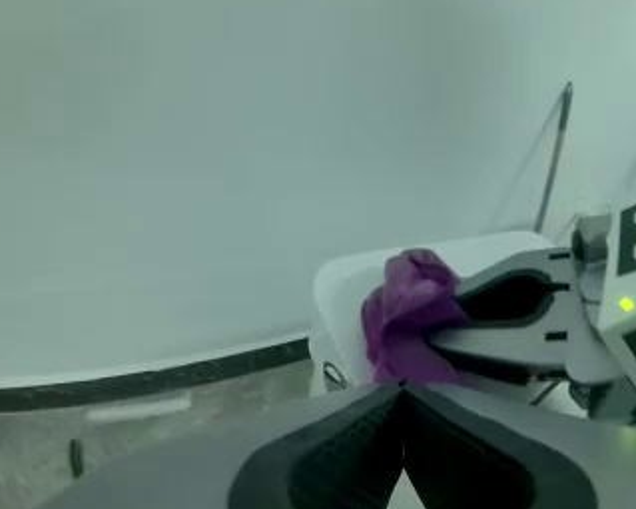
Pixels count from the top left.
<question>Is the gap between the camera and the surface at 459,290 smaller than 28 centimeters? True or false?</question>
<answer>true</answer>
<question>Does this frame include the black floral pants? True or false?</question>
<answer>false</answer>
